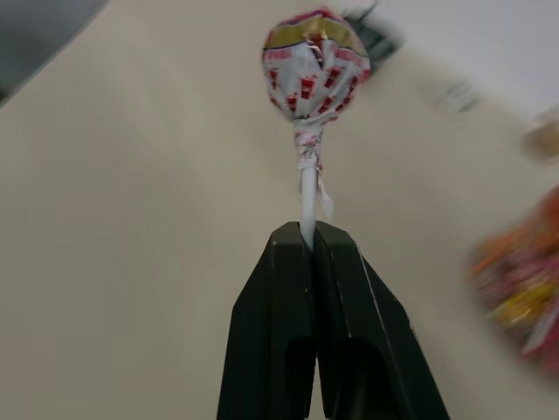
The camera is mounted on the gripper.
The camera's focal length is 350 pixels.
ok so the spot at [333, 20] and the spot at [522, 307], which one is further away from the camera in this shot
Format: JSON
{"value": "spot at [522, 307]"}
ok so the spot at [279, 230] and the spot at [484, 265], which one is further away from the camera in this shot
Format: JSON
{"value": "spot at [484, 265]"}
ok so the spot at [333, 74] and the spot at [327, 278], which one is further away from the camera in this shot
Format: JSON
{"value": "spot at [333, 74]"}
